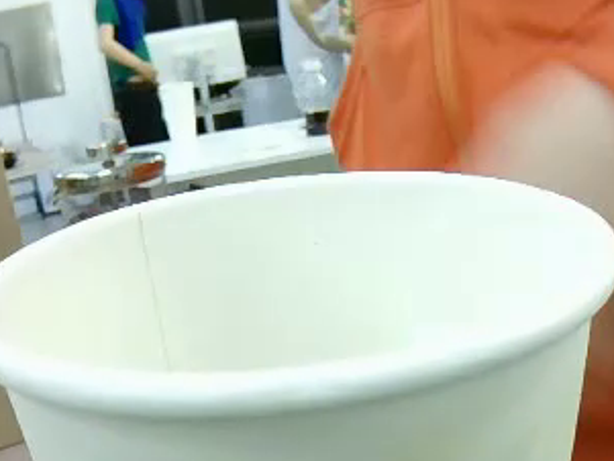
the point at (x=19, y=321) distance from viewpoint: 92 mm
nearest pick (the point at (x=231, y=413), the point at (x=60, y=115)): the point at (x=231, y=413)
the point at (x=241, y=331) z-depth: 134 mm
the point at (x=131, y=19) z-depth: 4125 mm
lens-to-point at (x=315, y=52) distance: 3029 mm
distance camera to the point at (x=45, y=421): 70 mm
the point at (x=131, y=19) → the point at (x=315, y=52) length: 1586 mm
